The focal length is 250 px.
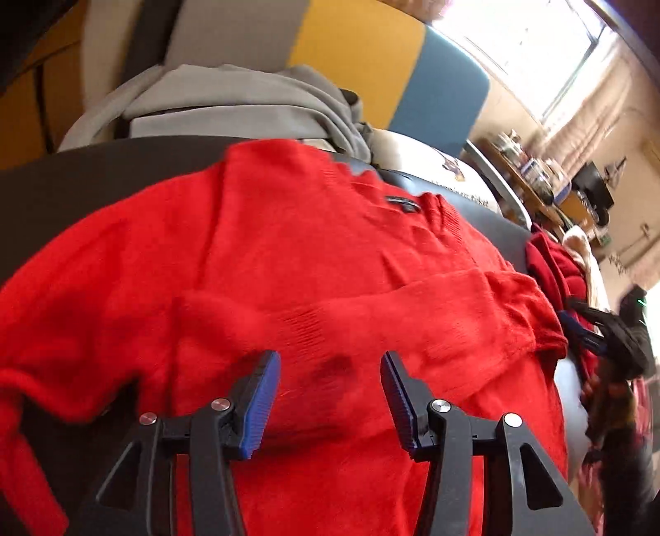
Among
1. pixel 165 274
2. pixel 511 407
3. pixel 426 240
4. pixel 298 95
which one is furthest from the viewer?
pixel 298 95

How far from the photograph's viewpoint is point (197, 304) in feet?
0.42

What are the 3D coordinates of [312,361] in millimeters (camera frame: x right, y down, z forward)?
(-9, 41, 135)

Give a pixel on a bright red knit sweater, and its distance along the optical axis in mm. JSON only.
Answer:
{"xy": [297, 264], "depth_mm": 175}

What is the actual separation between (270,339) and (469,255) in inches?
9.65

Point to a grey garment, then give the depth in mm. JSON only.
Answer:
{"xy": [231, 99], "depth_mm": 394}

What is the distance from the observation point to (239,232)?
17.1 centimetres

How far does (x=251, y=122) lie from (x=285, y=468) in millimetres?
532

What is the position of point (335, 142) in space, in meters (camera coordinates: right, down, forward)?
(0.016, -0.347, 0.541)

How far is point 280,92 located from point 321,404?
1.975 ft

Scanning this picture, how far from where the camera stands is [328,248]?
0.626ft

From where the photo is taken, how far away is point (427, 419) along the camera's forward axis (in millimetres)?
73

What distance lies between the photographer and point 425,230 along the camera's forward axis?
24.7 cm

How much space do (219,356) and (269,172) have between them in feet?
0.52

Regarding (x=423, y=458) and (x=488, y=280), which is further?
(x=488, y=280)

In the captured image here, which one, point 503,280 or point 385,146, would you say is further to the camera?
point 385,146

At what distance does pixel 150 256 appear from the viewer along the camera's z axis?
13.6 centimetres

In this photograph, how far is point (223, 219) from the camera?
0.555 feet

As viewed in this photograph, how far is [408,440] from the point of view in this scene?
71 millimetres
